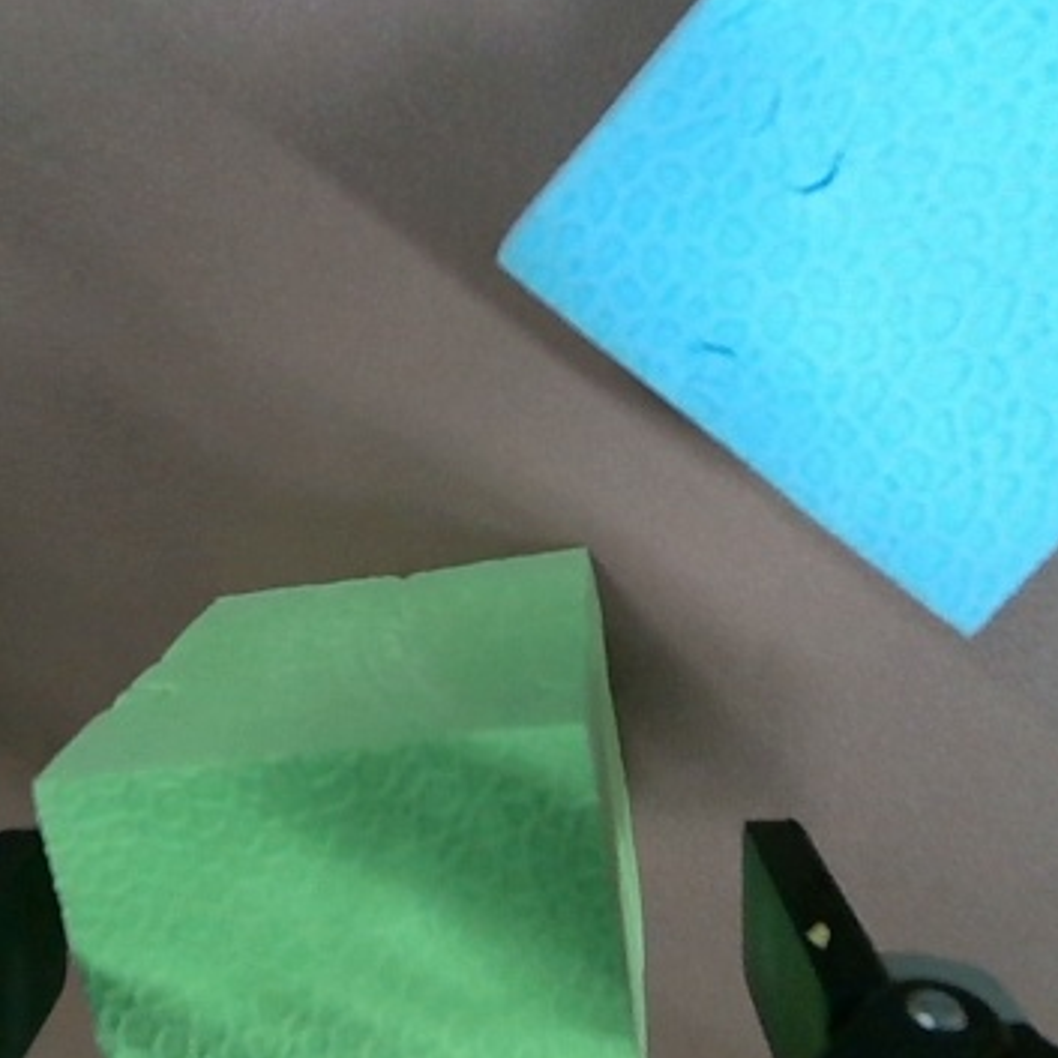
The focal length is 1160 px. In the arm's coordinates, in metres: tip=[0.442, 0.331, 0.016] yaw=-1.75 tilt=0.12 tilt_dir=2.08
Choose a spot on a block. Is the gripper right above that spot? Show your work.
Block: at (352, 714)
Where the gripper would land: (404, 840)
Error right in the image ≈ 0.001 m
Error up in the image ≈ 0.036 m
Image right, in the arm's axes = (cos(yaw), sin(yaw)) = (cos(-1.75), sin(-1.75)) = (-0.178, -0.984)
Image up, in the arm's axes = (-sin(yaw), cos(yaw)) = (0.984, -0.178)
Move = error right * image right + error up * image up = 0.001 * (-0.178, -0.984) + 0.036 * (0.984, -0.178) = (0.035, -0.007) m
Goal = tip + move = (0.442, 0.331) + (0.035, -0.007) = (0.477, 0.324) m
Length of the move = sqrt(0.035^2 + (-0.007)^2) = 0.036 m
Lined up (within 0.02 m)? 0.036 >= 0.02, so no
